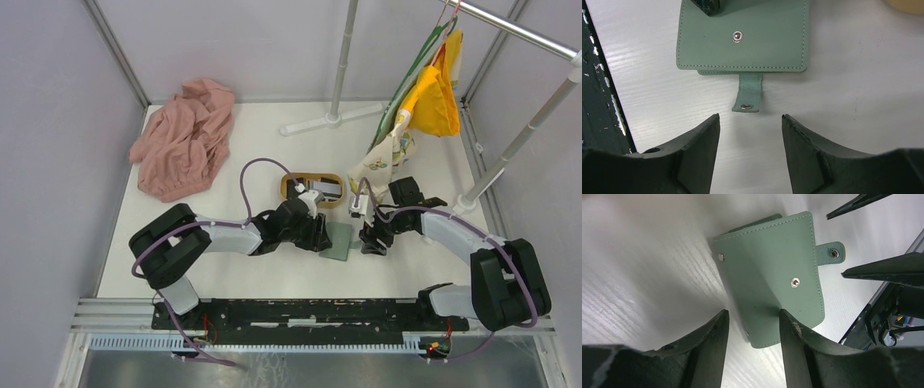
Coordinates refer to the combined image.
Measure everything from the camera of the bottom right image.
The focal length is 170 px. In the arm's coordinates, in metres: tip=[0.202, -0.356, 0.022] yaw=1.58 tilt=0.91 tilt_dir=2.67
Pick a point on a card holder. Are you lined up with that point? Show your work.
Card holder: pixel (771, 287)
Where the gripper would land, going straight down: (753, 313)
Error right in the image ≈ 0.010 m
Error up in the image ≈ 0.023 m
Image right, in the arm's axes = (cos(yaw), sin(yaw)) = (cos(1.58), sin(1.58)) = (-0.009, 1.000)
Image up, in the arm's axes = (-sin(yaw), cos(yaw)) = (-1.000, -0.009)
Move = error right × image right + error up × image up = 0.010 × (-0.009, 1.000) + 0.023 × (-1.000, -0.009) = (-0.023, 0.010) m
Target = tip + move = (0.202, -0.356) + (-0.023, 0.010) = (0.179, -0.346) m
Distance to move = √((-0.023)² + 0.010²) = 0.025 m
Lined up (within 0.02 m)? 0.025 ≥ 0.02, so no
